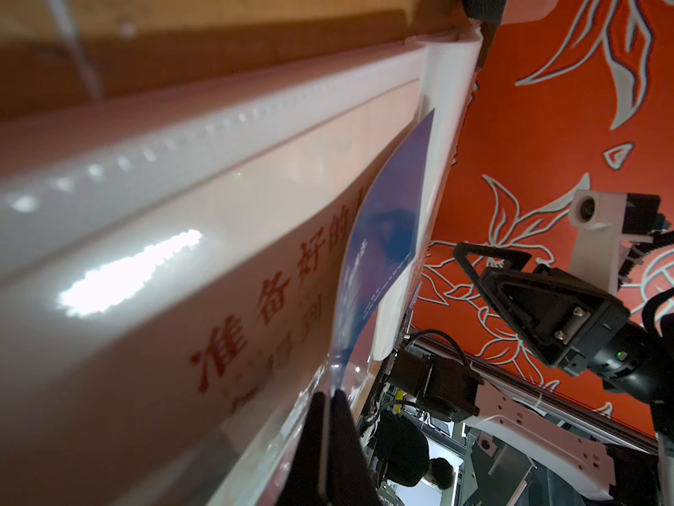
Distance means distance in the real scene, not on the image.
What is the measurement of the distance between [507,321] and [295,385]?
0.821 feet

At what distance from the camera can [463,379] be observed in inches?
20.06

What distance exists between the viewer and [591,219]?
0.27 meters

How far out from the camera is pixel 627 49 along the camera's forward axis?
43.0 cm

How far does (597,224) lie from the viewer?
0.27 meters

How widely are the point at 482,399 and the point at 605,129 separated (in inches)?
18.56

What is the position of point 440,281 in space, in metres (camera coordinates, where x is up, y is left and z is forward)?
(-0.071, -0.278, 0.774)

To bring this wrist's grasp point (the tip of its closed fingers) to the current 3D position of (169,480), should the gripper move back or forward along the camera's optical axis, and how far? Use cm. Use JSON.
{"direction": "back", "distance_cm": 4.1}

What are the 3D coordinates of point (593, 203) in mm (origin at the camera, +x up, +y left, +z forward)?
(43, -240, 271)

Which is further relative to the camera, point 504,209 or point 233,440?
point 504,209

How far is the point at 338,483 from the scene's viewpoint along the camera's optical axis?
6.2cm

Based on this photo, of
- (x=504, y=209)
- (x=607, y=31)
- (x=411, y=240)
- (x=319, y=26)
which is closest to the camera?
(x=319, y=26)

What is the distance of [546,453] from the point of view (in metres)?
0.46

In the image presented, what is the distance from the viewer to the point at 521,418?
48.3cm

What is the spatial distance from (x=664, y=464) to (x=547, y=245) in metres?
0.38

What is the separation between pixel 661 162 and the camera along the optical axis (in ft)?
1.54

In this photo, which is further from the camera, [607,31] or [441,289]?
[441,289]

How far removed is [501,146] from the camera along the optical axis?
1.841 feet

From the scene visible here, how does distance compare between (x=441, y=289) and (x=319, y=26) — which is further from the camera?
(x=441, y=289)

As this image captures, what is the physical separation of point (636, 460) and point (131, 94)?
2.112 ft

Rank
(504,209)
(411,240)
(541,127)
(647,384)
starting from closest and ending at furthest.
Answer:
(411,240) < (647,384) < (541,127) < (504,209)

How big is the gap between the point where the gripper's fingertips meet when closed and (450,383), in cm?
48.3

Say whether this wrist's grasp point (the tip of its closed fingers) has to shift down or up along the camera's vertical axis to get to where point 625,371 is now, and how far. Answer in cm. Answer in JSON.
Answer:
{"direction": "down", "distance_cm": 5.7}

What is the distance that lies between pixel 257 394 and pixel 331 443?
2.3cm

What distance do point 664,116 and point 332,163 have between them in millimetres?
654

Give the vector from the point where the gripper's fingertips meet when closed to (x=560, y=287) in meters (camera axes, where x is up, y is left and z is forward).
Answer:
(0.020, -0.195, 0.156)

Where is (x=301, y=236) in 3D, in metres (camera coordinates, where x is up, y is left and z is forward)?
(0.004, 0.009, 0.070)
